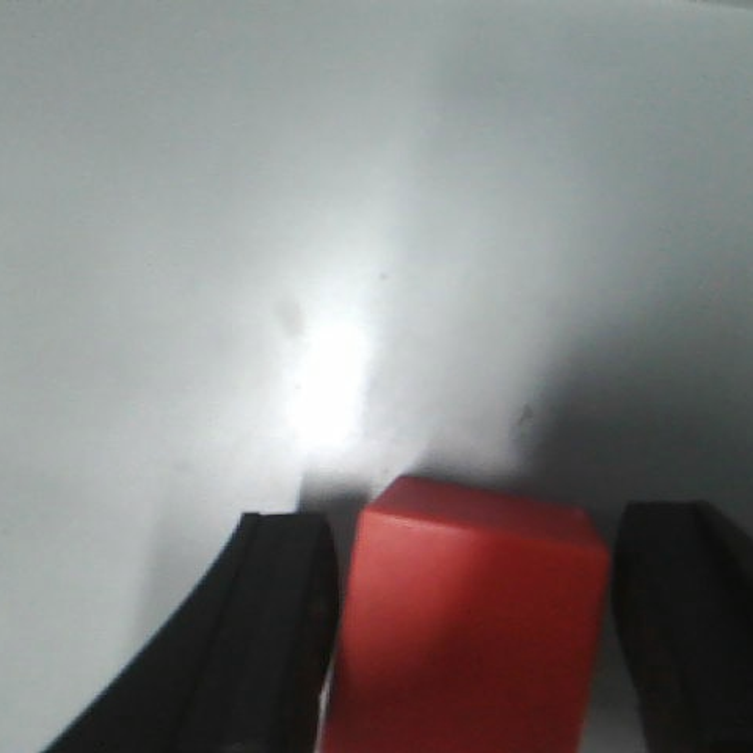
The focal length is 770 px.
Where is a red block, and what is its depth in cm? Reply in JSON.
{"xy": [472, 615], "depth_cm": 10.4}
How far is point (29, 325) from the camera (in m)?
0.153
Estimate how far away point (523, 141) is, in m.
0.150
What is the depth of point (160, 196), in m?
0.153
